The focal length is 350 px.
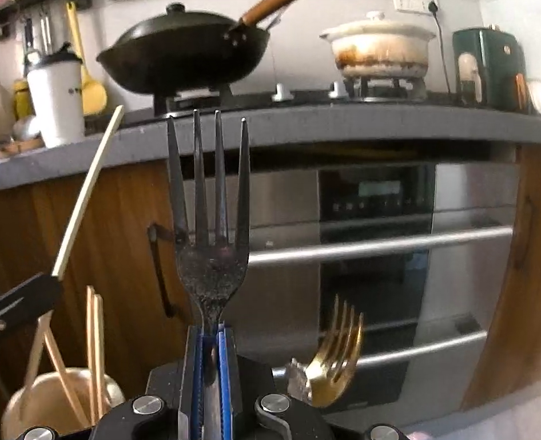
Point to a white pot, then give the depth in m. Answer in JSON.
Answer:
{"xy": [381, 43], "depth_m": 0.643}

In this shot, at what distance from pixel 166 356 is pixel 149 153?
34.9cm

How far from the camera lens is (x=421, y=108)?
1.468ft

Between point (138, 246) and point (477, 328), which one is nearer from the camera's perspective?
point (138, 246)

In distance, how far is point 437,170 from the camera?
0.509m

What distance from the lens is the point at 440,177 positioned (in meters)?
0.512

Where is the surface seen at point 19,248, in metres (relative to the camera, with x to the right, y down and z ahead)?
(-0.405, 0.039, 0.467)

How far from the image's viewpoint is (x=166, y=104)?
0.666 m

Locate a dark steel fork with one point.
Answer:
(210, 238)

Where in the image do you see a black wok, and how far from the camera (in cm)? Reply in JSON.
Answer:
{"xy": [183, 55], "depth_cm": 57.1}

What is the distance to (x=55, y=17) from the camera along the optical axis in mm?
795

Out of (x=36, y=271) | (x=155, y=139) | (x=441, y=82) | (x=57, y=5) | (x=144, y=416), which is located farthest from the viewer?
(x=441, y=82)

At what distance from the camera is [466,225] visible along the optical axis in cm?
54.2

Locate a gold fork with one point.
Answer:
(335, 358)

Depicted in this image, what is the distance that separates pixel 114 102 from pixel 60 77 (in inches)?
22.94

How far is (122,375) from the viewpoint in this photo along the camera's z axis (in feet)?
1.852

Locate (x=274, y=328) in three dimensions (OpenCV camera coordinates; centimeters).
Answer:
(1.0, 17.7, 56.4)

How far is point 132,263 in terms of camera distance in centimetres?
49.8

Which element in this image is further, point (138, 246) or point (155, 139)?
point (138, 246)

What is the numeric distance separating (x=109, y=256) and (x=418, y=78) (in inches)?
27.95

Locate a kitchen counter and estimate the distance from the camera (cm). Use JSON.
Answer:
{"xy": [384, 118], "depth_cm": 44.6}

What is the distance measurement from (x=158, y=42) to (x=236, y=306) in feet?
1.558

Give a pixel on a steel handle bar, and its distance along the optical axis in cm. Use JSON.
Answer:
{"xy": [378, 244], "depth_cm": 49.0}
